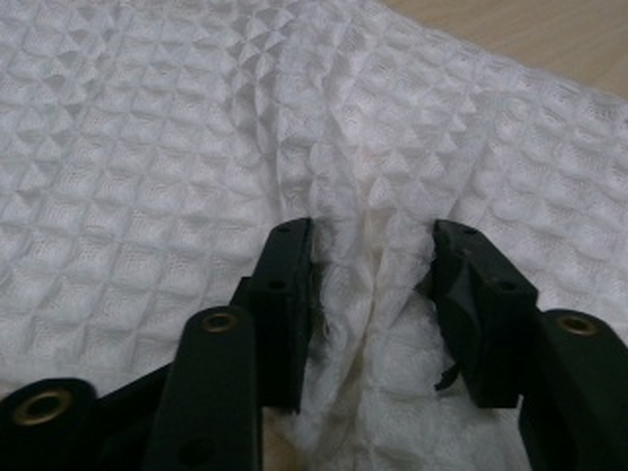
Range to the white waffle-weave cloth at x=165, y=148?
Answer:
~11.6 centimeters
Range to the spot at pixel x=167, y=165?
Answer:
~11.3 centimeters
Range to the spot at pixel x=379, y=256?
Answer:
~9.5 centimeters
